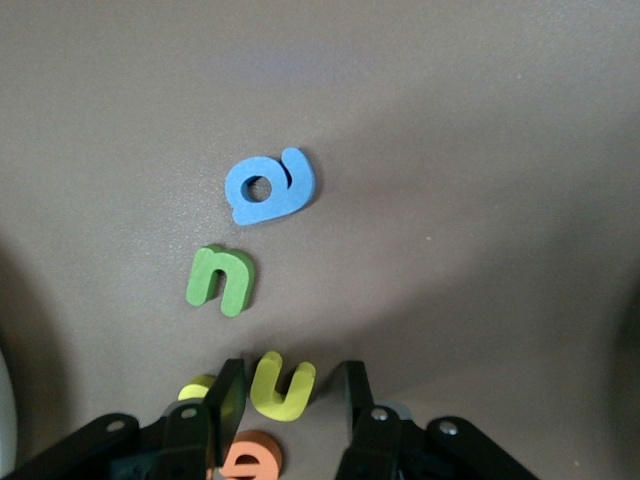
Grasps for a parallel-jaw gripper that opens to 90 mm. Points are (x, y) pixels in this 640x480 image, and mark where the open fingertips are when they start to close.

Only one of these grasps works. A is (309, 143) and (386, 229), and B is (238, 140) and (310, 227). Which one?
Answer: B

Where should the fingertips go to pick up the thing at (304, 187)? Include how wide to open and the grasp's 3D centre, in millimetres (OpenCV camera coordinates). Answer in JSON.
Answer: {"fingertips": [[256, 129], [289, 244]], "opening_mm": 46, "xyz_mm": [-19, -21, 149]}

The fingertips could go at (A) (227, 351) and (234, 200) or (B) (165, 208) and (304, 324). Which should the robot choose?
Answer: B

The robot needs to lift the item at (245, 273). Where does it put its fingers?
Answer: [[170, 262], [280, 291]]

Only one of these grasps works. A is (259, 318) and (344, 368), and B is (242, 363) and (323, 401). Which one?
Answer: B

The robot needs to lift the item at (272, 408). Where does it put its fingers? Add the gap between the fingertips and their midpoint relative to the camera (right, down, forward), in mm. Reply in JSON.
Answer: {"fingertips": [[231, 363], [334, 406]], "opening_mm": 45, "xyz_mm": [-16, 58, 158]}

